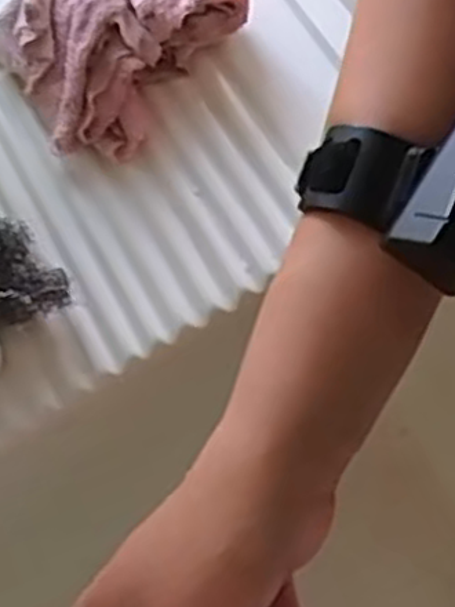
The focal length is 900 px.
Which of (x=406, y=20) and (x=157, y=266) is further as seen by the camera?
(x=157, y=266)

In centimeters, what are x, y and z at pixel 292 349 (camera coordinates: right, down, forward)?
(2.4, 1.6, 32.8)

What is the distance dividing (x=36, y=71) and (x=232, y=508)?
28.1 cm

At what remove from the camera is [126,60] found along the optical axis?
0.469m

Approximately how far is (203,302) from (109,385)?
6.2 centimetres

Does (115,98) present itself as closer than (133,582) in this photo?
No

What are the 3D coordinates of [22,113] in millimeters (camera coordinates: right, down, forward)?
(-114, -105, 497)

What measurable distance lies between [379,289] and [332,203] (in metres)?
0.037

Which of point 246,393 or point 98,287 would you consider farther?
point 98,287

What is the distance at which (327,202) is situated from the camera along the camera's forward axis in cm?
33.4

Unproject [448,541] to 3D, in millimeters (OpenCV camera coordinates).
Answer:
(151, 160, 624)

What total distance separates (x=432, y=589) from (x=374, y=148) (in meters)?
0.387

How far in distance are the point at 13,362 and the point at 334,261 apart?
19.7 cm

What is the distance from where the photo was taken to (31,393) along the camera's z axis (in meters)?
0.455

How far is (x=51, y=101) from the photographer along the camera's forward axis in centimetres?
48.8

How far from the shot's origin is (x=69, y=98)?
474 millimetres

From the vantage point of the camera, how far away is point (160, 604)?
32.2 centimetres

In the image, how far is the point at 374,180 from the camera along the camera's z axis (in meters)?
0.331

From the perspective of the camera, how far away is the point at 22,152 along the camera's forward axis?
49.2 centimetres

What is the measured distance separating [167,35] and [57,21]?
2.49 inches

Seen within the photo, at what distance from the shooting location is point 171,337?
45.7 cm
